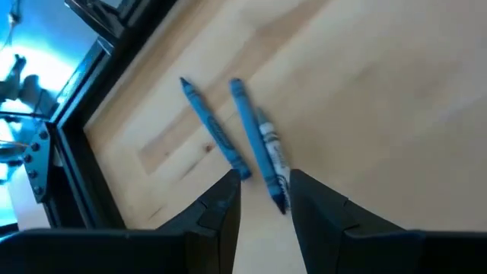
[request] If I wanted my jaws lined up with the blue crayon at (233, 158), how far would I slide sideways?
[reply] left 1.8cm
[request] Depth reading at the blue crayon at (233, 158)?
(a) 26.4cm
(b) 16.4cm
[reply] b
